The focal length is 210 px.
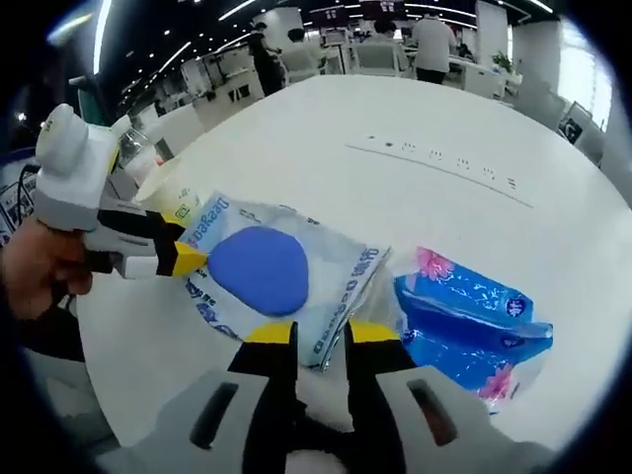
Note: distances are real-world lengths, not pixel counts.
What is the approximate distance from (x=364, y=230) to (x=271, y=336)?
134mm

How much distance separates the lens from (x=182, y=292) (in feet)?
0.594

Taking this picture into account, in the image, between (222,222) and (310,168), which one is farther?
(310,168)

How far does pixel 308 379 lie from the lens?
121 mm

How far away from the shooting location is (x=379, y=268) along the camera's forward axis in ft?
0.519

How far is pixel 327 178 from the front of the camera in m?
0.250

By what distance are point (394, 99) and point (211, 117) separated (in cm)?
424.4

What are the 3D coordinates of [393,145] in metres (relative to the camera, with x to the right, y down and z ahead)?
(0.110, -0.131, 0.276)

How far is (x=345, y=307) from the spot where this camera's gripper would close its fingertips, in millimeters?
13

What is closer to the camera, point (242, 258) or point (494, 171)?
point (242, 258)

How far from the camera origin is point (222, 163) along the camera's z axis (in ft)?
1.105

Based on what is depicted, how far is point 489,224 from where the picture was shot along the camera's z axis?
16.8 centimetres

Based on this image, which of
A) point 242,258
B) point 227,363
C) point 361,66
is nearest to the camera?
point 227,363

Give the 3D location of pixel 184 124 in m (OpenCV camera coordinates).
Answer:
(-1.194, -0.972, 1.385)

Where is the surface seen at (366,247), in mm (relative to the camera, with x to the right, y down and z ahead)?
(40, 11, 172)

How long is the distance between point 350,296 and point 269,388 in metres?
0.098

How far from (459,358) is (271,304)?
143 mm

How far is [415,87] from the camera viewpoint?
0.493 meters

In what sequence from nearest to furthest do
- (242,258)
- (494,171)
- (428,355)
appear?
(428,355) < (242,258) < (494,171)

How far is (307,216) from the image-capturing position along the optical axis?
0.215 meters

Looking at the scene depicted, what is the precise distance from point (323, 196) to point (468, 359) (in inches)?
8.24

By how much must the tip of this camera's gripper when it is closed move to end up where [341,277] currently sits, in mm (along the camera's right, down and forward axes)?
(6, -22, 29)

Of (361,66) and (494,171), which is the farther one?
(361,66)

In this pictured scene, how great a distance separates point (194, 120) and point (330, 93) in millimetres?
1610

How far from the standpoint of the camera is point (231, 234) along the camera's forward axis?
0.662 feet

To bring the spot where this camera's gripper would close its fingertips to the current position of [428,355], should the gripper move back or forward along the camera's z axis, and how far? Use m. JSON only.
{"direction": "back", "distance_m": 0.021}

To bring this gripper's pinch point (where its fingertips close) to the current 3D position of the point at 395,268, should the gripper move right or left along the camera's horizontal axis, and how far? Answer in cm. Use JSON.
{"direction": "right", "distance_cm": 5.2}
